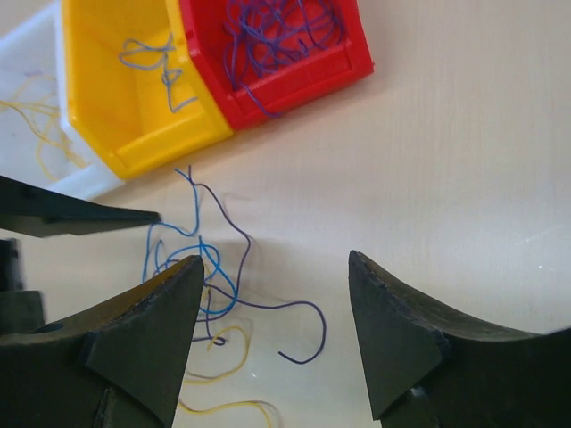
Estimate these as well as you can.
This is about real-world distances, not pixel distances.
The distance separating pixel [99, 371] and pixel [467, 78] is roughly 0.288 m.
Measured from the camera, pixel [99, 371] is 0.068 m away.
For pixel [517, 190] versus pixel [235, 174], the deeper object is pixel [235, 174].
